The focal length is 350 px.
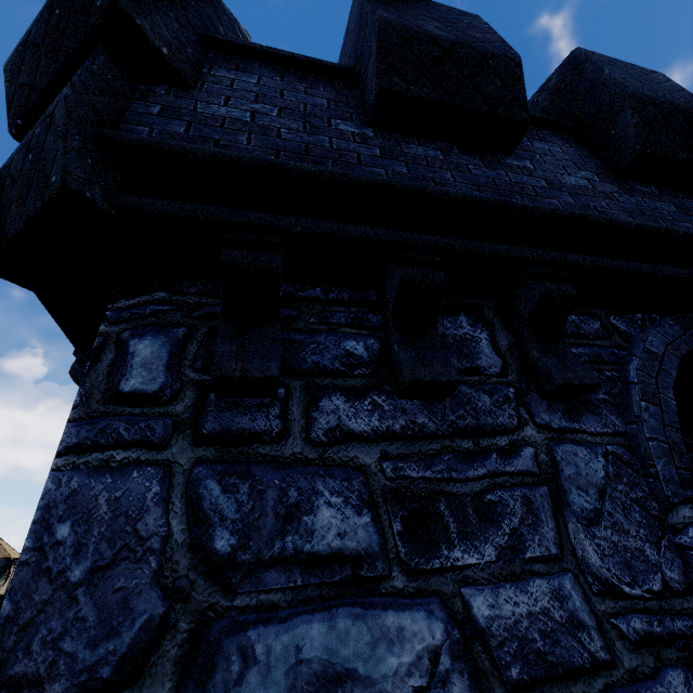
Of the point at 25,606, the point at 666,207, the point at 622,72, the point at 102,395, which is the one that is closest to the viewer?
the point at 25,606

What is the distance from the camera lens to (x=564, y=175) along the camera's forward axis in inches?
123

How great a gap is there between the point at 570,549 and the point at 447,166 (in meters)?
2.64

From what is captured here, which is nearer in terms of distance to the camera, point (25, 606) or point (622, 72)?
point (25, 606)

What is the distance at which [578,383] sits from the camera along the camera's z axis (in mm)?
2146

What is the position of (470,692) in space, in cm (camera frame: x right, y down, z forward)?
(48, 135, 135)

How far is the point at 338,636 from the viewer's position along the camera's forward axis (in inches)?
53.4

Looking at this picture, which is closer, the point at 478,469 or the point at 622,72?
the point at 478,469

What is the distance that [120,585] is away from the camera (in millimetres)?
1292

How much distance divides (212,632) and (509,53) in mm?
4406

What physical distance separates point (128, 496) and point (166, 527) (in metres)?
0.21

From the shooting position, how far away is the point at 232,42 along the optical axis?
2873 mm

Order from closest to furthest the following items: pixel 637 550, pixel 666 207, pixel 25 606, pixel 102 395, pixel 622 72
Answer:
1. pixel 25 606
2. pixel 102 395
3. pixel 637 550
4. pixel 666 207
5. pixel 622 72

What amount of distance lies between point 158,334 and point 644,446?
2985 mm

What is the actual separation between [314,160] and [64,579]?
248 cm

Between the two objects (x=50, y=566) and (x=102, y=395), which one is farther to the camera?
(x=102, y=395)

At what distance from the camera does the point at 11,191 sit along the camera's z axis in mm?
1933

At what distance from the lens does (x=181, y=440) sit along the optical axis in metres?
1.62

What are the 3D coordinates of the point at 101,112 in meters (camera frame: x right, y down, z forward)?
(-1.38, -1.32, 1.95)

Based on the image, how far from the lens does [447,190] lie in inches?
93.5

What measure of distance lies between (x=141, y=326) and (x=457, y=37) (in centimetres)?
334

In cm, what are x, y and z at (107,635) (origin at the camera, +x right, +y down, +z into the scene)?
(-84, 101, 121)

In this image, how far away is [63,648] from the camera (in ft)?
3.85
